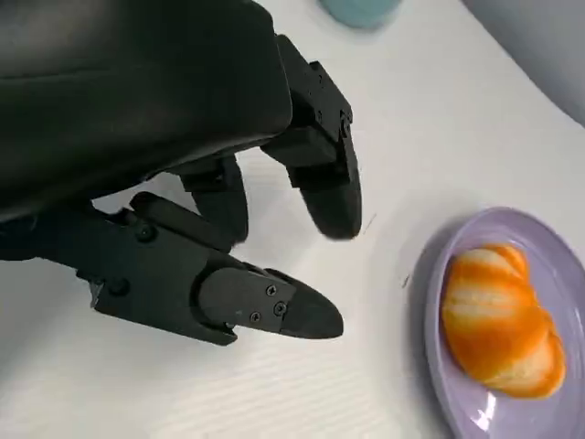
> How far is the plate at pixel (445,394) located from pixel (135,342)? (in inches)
It's about 6.9 in.
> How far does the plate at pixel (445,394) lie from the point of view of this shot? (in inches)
About 8.3 in.
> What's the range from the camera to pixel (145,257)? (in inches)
It's roughly 3.2 in from the lens.
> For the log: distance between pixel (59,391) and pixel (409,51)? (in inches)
approx 13.4 in
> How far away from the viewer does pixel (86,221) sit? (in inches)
2.9 in or so.
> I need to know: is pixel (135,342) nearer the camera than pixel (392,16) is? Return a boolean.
true
